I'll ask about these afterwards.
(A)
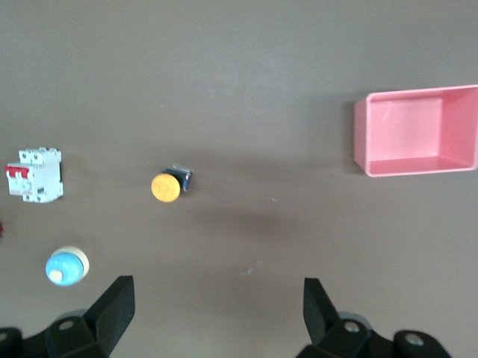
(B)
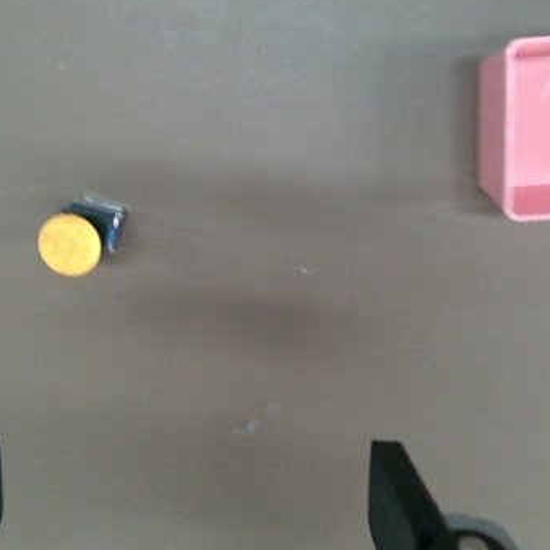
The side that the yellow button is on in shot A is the left.
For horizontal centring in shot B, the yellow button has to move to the right.
